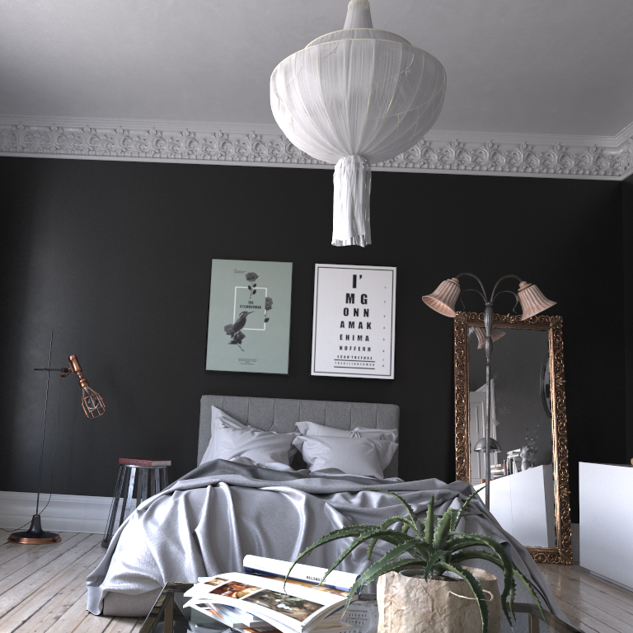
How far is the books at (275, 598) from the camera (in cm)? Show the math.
Edges: (197, 583), (329, 614)
Real size ≈ 33.2 cm
Size in the image = √((329 − 197)² + (614 − 583)²) = 136 px
Focal length ≈ 730 px
Depth = focal length × real size / size in the image = 730 × 33.2 / 136 = 178.2 cm
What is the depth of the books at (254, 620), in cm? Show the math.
Edges: (203, 610), (341, 625)
Real size ≈ 33.6 cm
Size in the image = √((341 − 203)² + (625 − 610)²) = 139 px
Depth = focal length × real size / size in the image = 730 × 33.6 / 139 = 176.5 cm
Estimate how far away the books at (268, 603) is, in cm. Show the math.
Edges: (196, 585), (318, 614)
Real size ≈ 30.4 cm
Size in the image = √((318 − 196)² + (614 − 585)²) = 125 px
Depth = focal length × real size / size in the image = 730 × 30.4 / 125 = 177.5 cm
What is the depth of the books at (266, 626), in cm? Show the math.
Edges: (205, 614), (351, 625)
Real size ≈ 35.1 cm
Size in the image = √((351 − 205)² + (625 − 614)²) = 146 px
Depth = focal length × real size / size in the image = 730 × 35.1 / 146 = 175.5 cm
